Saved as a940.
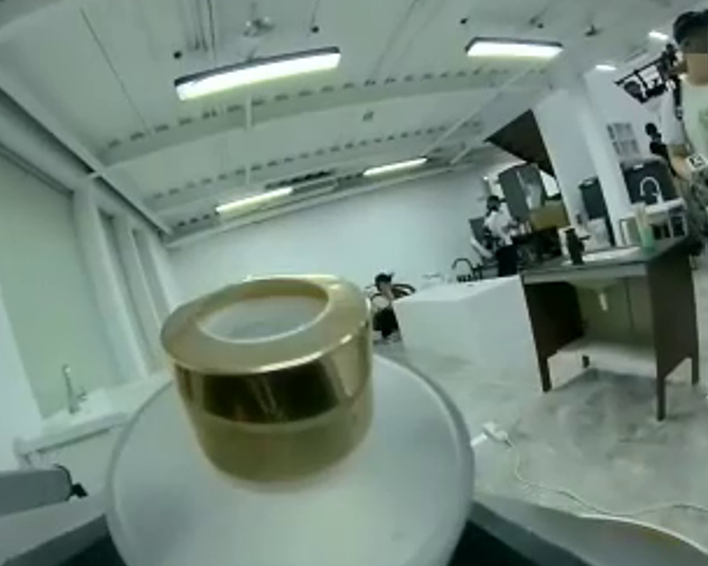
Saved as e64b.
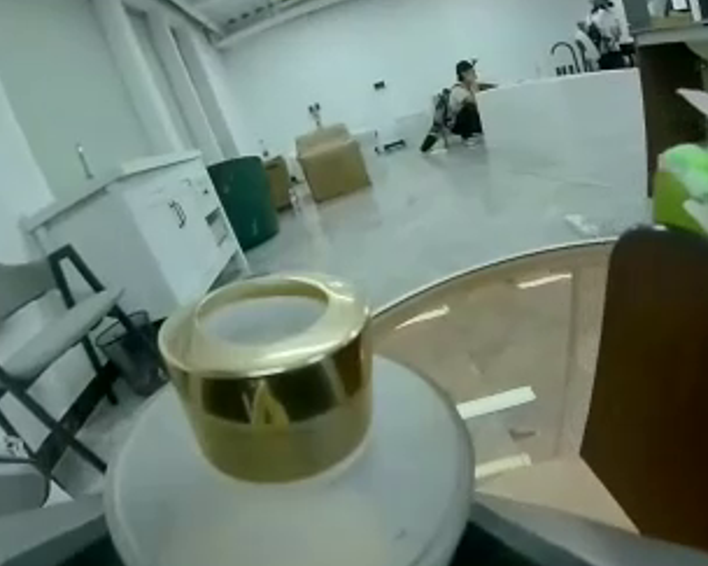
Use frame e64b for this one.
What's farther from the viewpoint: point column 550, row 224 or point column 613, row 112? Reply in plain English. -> point column 613, row 112
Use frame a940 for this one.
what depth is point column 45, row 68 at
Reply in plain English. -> That's 1.56 m.
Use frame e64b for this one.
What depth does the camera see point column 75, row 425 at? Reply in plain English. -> Close to 1.08 m.
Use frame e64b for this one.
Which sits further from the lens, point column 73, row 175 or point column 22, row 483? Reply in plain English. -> Point column 73, row 175 is the farther one.
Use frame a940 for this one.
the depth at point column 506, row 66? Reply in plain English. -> Roughly 3.96 m.
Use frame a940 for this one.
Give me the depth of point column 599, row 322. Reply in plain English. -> Around 1.99 m.
